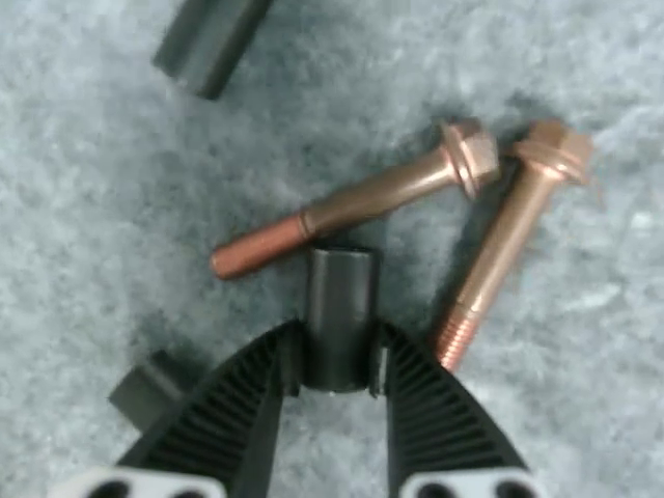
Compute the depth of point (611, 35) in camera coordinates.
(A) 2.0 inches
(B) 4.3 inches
(B)
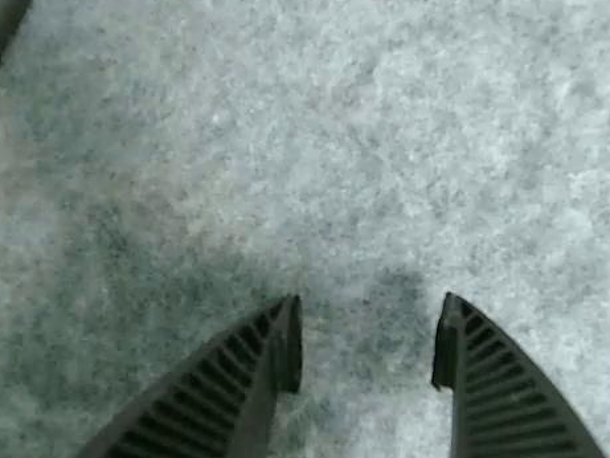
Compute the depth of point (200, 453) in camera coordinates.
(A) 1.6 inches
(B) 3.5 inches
(B)
